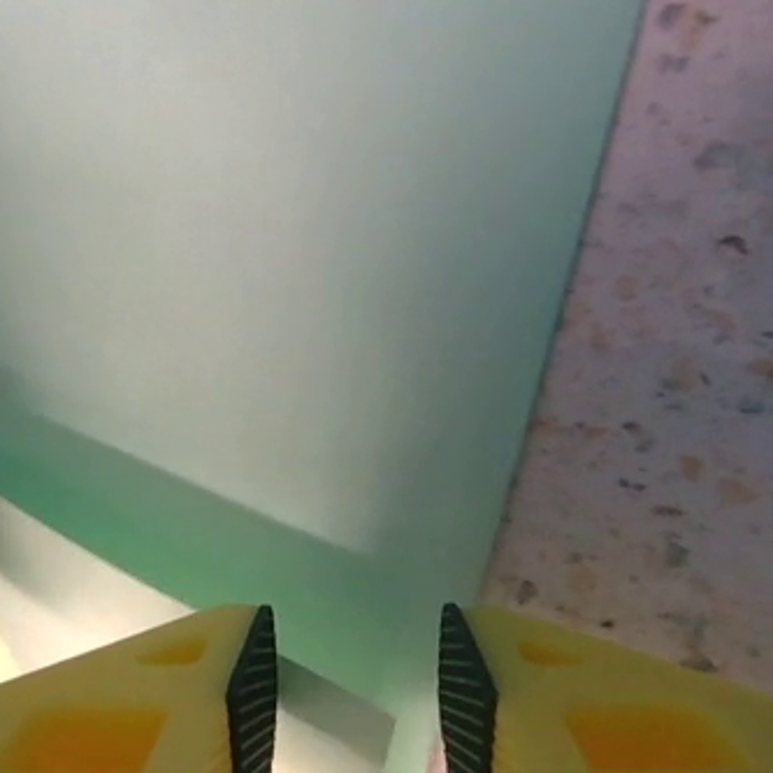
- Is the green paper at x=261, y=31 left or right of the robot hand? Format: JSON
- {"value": "left"}
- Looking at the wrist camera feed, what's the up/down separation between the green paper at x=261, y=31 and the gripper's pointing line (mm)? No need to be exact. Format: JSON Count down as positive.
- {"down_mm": -55}
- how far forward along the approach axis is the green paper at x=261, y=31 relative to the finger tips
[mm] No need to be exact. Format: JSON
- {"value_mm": 40}
